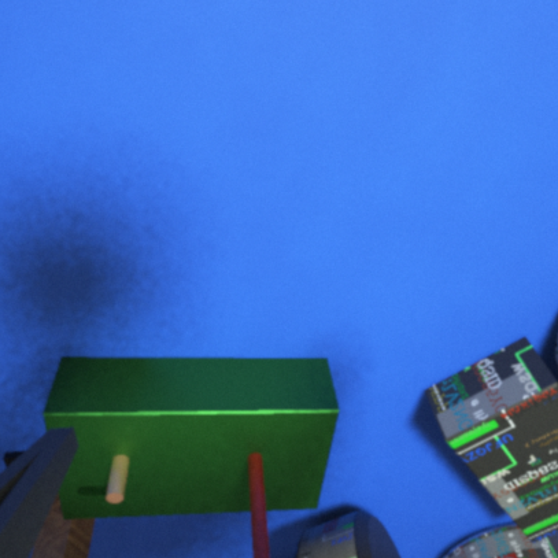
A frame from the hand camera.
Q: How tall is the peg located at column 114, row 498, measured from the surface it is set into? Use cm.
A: Approx. 1.4 centimetres
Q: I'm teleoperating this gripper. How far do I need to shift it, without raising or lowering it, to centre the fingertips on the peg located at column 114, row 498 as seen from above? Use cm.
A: Approx. 10.0 centimetres
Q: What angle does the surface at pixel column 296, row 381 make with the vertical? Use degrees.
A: Approx. 0°
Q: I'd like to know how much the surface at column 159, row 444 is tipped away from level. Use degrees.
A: Approx. 0°
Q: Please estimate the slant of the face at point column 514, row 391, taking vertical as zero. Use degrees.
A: Approx. 0°
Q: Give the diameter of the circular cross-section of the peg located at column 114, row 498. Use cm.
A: Approx. 0.5 centimetres
